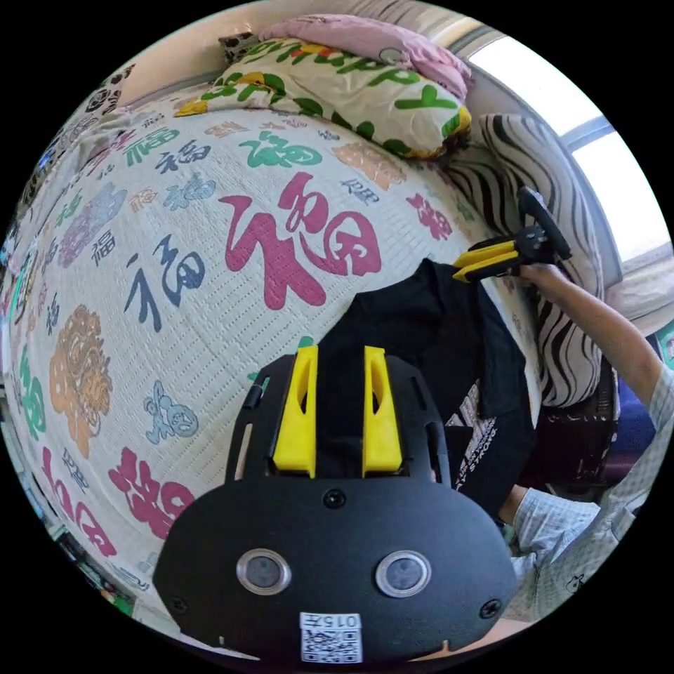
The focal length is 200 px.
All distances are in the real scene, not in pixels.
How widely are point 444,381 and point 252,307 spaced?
0.957 ft

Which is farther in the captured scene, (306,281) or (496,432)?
(496,432)

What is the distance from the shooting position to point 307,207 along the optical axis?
0.837 feet

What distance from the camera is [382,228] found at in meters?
0.304

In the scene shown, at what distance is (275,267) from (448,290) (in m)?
0.285

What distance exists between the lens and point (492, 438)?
32.7cm

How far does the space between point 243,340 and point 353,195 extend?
312 millimetres

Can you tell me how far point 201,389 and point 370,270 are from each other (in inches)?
10.37

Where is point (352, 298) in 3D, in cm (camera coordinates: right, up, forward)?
(1.5, 5.9, 25.2)

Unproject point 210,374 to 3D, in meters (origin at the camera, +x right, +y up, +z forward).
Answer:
(-0.139, -0.033, 0.180)

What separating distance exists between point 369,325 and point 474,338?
23.2 cm

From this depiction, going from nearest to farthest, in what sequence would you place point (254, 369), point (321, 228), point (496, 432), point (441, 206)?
point (254, 369), point (321, 228), point (496, 432), point (441, 206)

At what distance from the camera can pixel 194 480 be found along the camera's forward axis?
152 mm

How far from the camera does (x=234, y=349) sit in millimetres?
192

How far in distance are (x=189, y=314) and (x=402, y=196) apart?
469 millimetres

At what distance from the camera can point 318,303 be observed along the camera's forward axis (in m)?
0.234

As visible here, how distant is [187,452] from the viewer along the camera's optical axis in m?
0.156

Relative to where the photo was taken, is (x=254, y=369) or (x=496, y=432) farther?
(x=496, y=432)

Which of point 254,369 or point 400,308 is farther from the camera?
point 400,308

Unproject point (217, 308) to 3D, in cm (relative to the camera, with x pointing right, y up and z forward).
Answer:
(-13.8, 3.9, 19.2)

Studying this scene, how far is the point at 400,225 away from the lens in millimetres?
326

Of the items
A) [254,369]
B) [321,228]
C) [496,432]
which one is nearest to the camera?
[254,369]

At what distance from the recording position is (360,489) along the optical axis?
4.8cm
